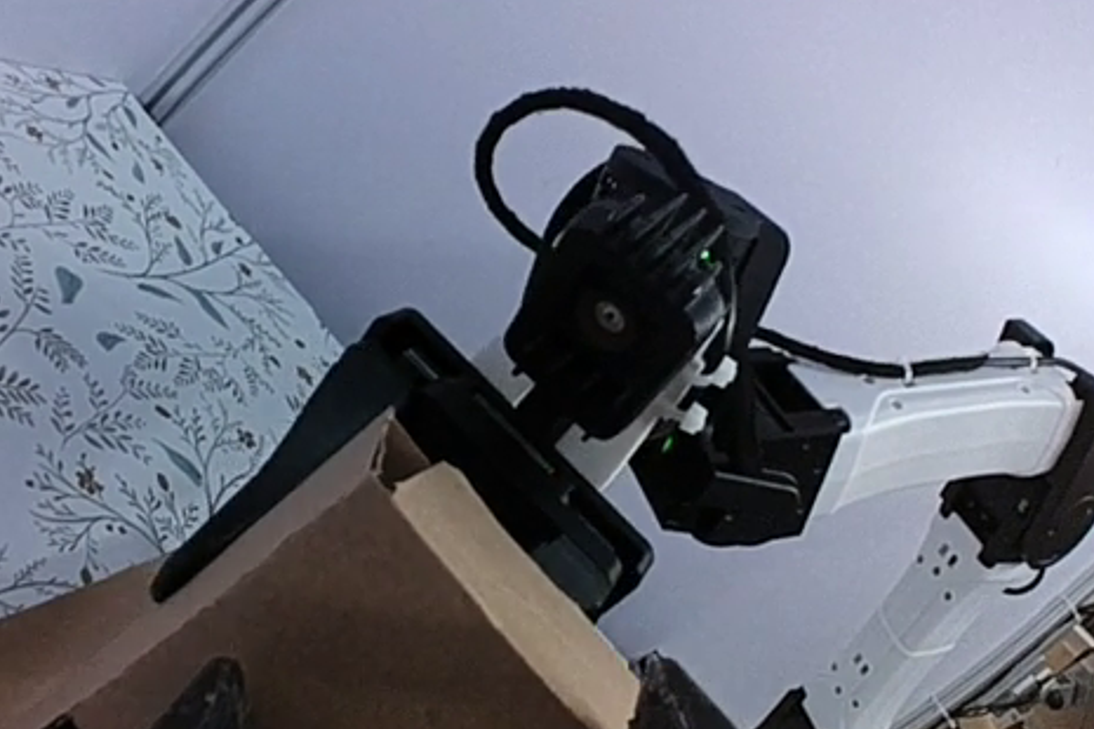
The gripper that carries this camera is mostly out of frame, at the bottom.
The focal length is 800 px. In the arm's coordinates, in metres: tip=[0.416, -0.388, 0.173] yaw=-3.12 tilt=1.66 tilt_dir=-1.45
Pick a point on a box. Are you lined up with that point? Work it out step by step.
Box: at (443, 709)
Going straight down, the gripper lands at: (443, 705)
Error right in the picture ≈ 0.000 m
Error up in the picture ≈ 0.000 m
Picture right, in the arm's axes = (cos(yaw), sin(yaw)) = (cos(-3.12), sin(-3.12)) = (-1.000, -0.022)
Picture up, in the arm's axes = (-sin(yaw), cos(yaw)) = (0.022, -1.000)
Move = error right · picture right + error up · picture up = 0.000 · (-1.000, -0.022) + 0.000 · (0.022, -1.000) = (0.000, 0.000) m
Goal = tip + move = (0.416, -0.388) + (0.000, 0.000) = (0.416, -0.388) m
Length of the move = √(0.000² + 0.000²) = 0.000 m
Lined up (within 0.02 m)? 0.000 < 0.02, so yes
